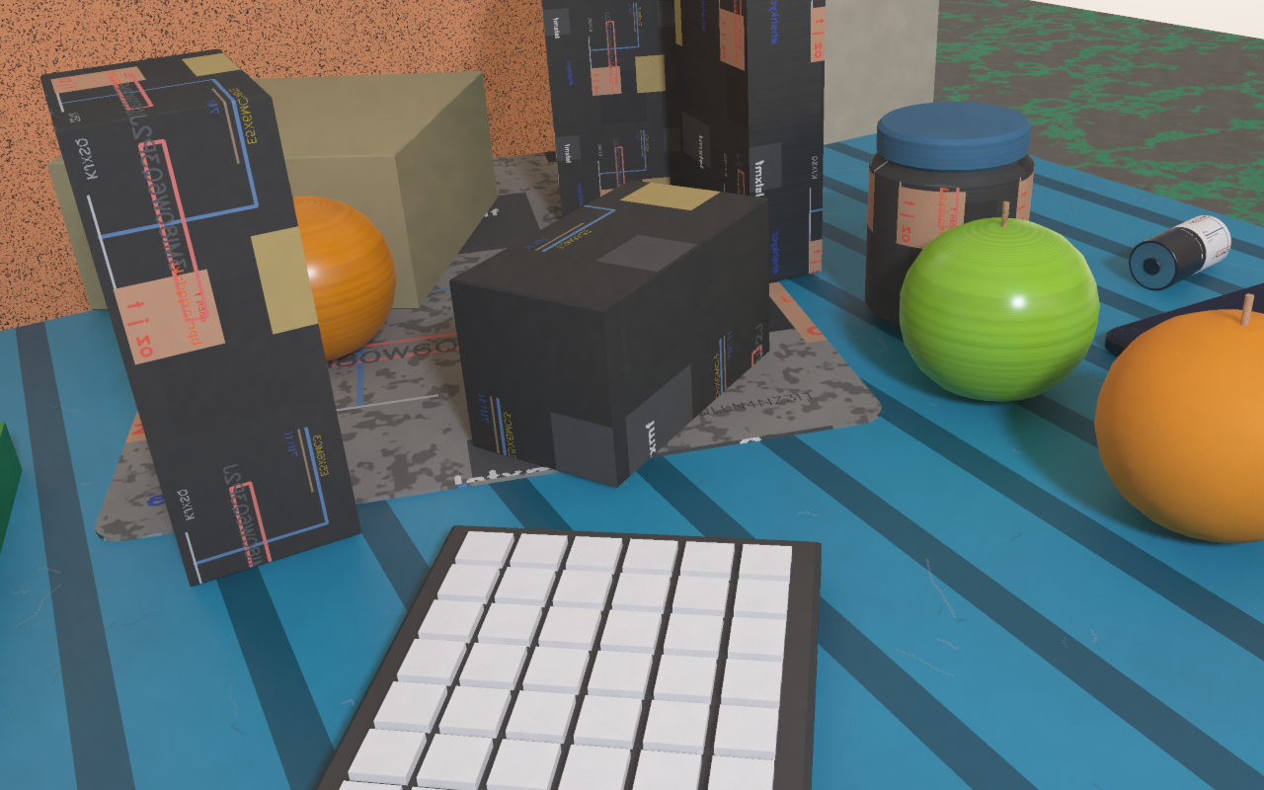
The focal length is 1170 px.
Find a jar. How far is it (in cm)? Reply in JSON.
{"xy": [938, 185], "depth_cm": 51.6}
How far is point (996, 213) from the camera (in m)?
0.522
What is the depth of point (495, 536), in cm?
40.1
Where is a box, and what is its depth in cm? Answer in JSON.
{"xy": [613, 327], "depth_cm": 42.4}
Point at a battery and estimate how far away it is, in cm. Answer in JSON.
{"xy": [1179, 253], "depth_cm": 57.2}
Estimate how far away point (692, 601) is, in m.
0.363
